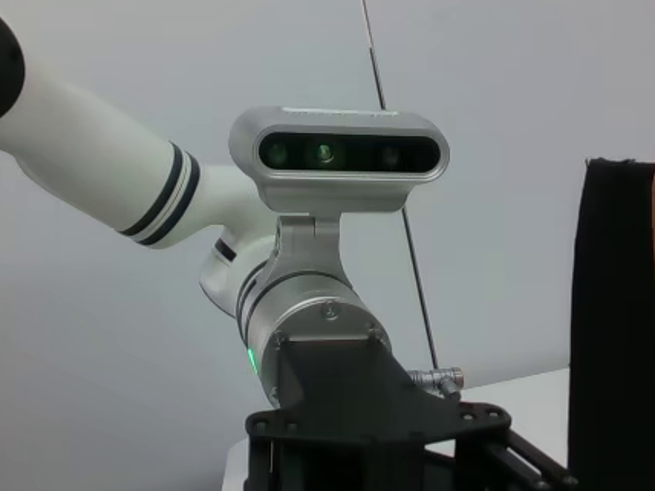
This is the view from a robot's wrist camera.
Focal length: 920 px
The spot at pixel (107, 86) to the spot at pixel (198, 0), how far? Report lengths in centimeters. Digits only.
10.1
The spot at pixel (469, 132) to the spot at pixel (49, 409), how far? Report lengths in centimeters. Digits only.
42.3
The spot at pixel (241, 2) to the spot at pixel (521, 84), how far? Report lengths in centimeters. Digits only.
24.1
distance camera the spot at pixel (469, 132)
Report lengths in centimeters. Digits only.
77.6
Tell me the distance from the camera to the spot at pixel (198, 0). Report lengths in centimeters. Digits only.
74.7
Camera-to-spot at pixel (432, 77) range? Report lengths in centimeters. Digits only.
76.8
